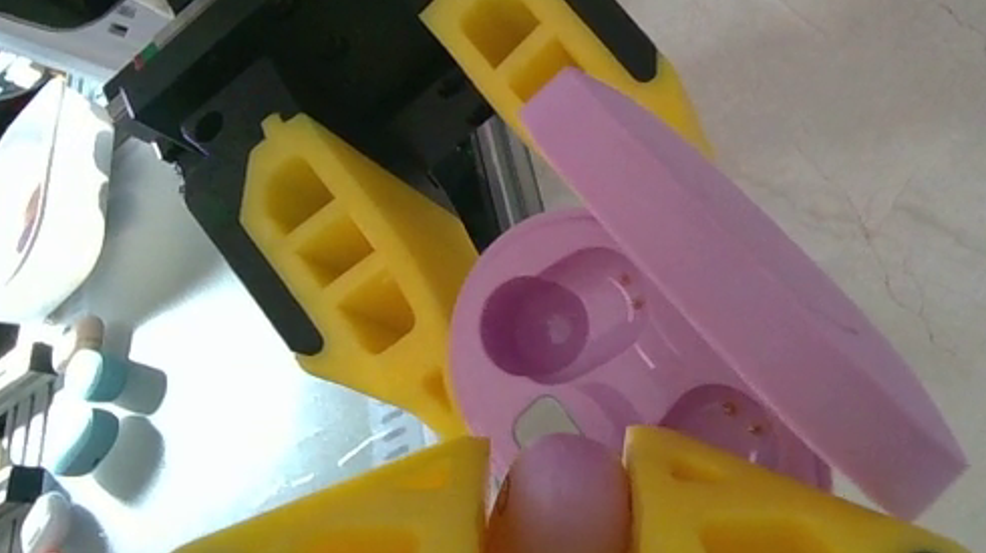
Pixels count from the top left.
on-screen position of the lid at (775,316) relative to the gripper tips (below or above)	above
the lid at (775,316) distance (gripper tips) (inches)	1.5
